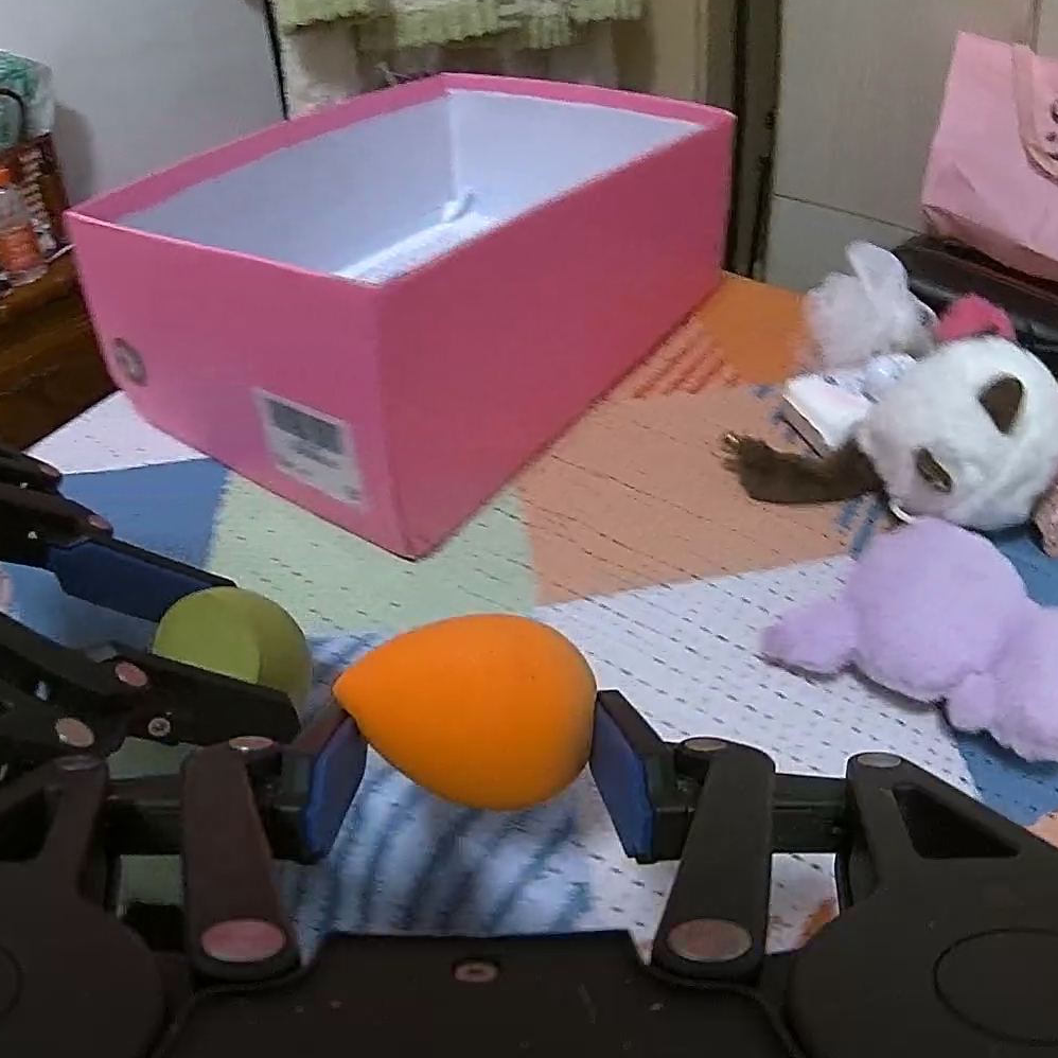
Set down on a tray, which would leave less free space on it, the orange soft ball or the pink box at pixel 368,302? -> the pink box
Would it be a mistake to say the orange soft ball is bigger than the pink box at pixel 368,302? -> yes
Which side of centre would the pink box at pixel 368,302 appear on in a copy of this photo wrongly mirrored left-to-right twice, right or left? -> left
